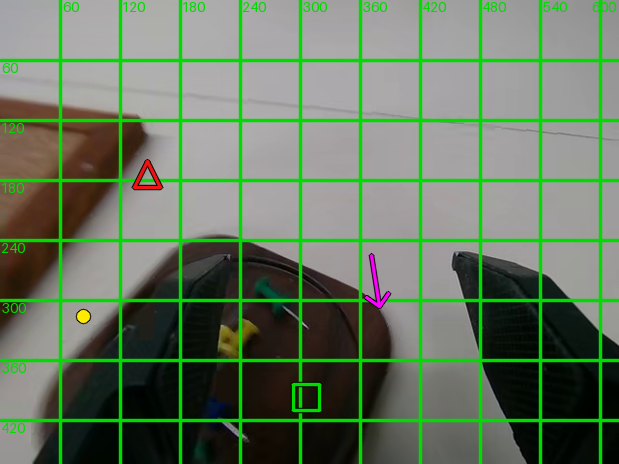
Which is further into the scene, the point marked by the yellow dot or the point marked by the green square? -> That would be the point marked by the yellow dot.
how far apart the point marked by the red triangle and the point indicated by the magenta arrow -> Looks like 124 millimetres.
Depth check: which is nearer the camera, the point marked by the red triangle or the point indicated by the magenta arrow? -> Looks like the point indicated by the magenta arrow.
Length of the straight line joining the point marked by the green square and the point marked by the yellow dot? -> Straight line: 85 millimetres.
